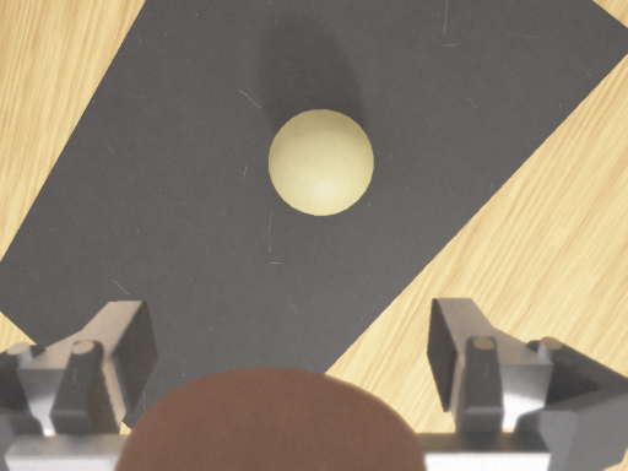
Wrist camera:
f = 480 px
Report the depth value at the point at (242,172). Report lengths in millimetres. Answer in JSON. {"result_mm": 306}
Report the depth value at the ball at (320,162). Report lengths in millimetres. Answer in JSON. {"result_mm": 235}
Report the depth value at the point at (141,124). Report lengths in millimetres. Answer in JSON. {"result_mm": 316}
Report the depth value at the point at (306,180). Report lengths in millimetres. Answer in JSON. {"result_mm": 239}
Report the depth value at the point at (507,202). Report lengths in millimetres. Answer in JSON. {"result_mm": 272}
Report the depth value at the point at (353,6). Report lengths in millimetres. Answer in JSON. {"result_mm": 269}
